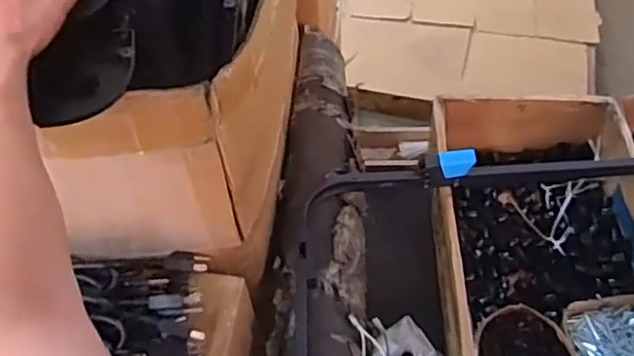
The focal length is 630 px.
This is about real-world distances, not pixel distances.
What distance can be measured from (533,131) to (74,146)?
0.806 metres

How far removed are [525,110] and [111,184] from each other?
0.732 m

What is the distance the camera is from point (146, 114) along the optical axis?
64.1 centimetres

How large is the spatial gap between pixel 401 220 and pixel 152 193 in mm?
475

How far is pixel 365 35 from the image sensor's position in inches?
92.73

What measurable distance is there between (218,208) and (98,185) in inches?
5.18

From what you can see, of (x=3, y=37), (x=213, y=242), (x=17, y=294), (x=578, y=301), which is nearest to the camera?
(x=17, y=294)

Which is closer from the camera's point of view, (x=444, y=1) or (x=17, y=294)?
(x=17, y=294)

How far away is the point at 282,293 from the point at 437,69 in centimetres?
154.5

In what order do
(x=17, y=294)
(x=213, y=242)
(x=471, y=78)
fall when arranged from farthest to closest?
(x=471, y=78), (x=213, y=242), (x=17, y=294)

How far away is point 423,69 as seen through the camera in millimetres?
2246

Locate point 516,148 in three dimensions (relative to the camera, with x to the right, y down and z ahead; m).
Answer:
(0.386, -0.057, 1.168)

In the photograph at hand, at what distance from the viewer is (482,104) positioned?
1.122 meters

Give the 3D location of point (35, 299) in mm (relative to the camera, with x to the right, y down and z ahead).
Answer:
(-156, 67, 393)

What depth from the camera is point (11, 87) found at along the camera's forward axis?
1.707 ft

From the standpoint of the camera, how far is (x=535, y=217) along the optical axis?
3.629ft

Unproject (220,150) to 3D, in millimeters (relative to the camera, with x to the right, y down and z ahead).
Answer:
(-99, -32, 695)

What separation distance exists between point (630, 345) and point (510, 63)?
1.523m

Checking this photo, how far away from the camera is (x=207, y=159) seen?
2.326ft

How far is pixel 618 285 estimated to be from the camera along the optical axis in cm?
101.9

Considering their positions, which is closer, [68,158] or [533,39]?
[68,158]

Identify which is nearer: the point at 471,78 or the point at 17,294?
the point at 17,294

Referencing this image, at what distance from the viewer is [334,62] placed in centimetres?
115.7
